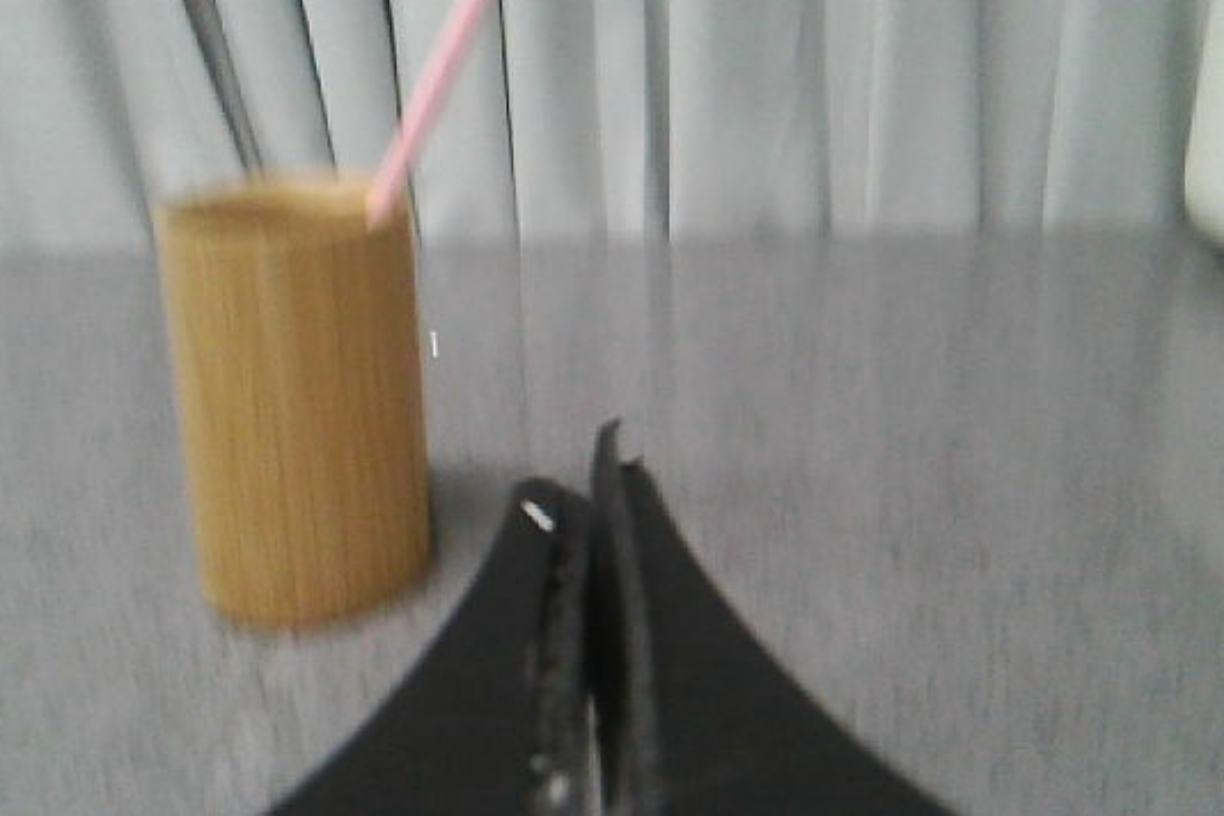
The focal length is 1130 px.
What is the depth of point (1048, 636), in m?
0.348
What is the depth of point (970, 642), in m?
0.347
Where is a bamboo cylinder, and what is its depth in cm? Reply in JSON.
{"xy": [292, 301], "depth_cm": 34.3}
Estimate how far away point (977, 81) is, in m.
0.752
